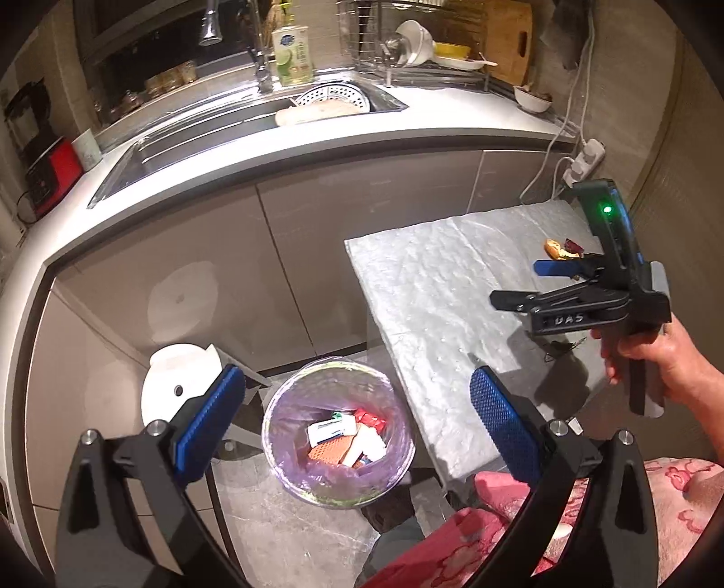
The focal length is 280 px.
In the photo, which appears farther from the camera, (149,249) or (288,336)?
(288,336)

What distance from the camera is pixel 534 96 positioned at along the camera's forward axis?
48.1 cm

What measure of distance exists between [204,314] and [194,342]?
0.483ft

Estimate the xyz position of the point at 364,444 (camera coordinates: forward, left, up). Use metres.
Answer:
(0.567, -0.016, -0.340)

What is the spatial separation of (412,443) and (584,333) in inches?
13.53

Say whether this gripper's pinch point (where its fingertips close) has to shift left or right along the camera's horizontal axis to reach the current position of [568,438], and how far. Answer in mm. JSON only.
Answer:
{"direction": "right", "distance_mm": 63}

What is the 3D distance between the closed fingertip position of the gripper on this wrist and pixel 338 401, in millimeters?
482

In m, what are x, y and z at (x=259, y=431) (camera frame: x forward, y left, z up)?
(0.930, 0.374, -0.526)

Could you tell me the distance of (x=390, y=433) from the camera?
1.696 feet

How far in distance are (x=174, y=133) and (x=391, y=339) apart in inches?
33.72

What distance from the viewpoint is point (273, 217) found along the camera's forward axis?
0.477 m

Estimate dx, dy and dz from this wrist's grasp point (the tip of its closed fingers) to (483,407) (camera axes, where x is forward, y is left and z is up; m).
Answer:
(-0.031, -0.052, -0.012)

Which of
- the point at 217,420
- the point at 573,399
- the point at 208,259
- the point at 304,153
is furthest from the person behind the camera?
the point at 208,259

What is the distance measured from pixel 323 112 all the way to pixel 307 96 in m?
0.259

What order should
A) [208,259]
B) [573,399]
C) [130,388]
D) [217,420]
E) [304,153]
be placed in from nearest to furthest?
[217,420], [573,399], [304,153], [208,259], [130,388]

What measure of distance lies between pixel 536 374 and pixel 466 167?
16.60 inches

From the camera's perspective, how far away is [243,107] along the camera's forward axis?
2.115 ft

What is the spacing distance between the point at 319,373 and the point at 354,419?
180 mm

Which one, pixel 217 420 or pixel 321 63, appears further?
pixel 321 63

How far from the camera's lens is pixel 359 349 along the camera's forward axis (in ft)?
3.440

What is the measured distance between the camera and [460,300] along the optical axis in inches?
15.21

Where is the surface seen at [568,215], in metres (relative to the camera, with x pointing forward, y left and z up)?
(0.514, -0.514, 0.193)

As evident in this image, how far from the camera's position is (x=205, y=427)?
7.3 centimetres

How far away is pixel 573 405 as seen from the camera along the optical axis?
11.03 inches

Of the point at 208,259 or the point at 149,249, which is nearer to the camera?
the point at 149,249

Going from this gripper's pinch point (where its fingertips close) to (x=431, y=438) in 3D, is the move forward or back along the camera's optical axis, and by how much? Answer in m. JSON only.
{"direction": "forward", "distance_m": 0.150}

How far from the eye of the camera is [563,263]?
23.7cm
